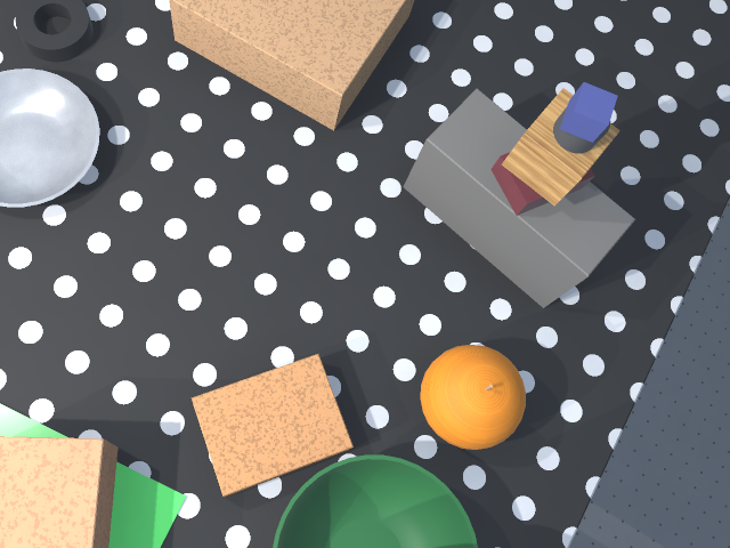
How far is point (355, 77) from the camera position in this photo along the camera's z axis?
2.108 ft

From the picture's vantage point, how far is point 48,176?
0.63 meters

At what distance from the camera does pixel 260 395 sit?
1.894 ft

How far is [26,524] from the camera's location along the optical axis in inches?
19.44

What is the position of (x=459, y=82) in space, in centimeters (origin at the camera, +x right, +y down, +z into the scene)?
(8.7, -17.8, 72.5)

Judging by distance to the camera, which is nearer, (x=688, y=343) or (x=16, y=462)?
(x=16, y=462)

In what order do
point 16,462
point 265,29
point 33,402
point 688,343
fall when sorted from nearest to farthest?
point 16,462, point 33,402, point 265,29, point 688,343

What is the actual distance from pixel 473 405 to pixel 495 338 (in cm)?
10.7

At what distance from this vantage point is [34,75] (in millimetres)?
638

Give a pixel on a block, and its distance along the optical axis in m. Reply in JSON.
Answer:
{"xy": [487, 218], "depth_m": 0.622}

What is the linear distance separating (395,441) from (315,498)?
0.08m

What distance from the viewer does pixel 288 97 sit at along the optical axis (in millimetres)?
679

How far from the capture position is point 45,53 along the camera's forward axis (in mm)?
657

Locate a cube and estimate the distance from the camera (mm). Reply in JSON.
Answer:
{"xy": [550, 158], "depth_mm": 529}

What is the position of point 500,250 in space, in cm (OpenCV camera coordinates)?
(11.1, -1.9, 64.6)

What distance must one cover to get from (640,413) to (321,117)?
2.951 feet

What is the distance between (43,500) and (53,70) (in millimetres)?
375

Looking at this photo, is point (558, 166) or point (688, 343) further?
point (688, 343)

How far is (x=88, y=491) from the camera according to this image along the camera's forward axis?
50.6 cm
